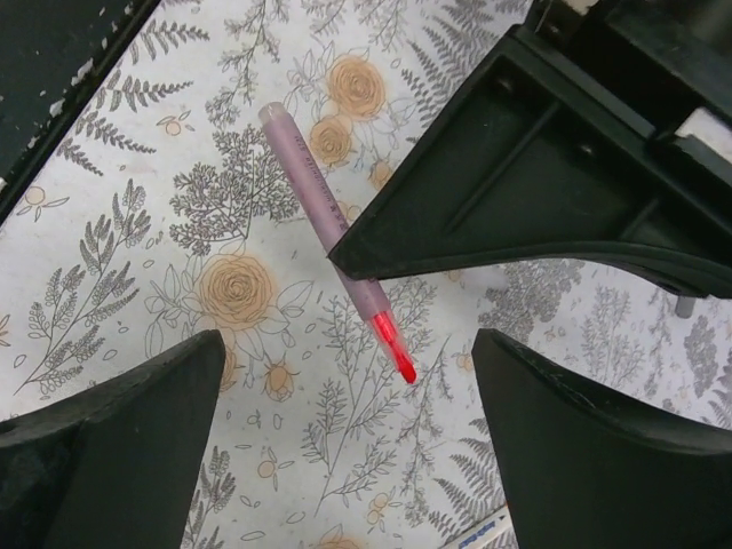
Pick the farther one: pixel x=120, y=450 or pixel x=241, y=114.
Pixel x=241, y=114.
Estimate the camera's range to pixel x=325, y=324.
About 287 mm.
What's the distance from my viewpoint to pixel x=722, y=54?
About 128 mm.
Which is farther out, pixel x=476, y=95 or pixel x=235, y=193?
Pixel x=235, y=193.
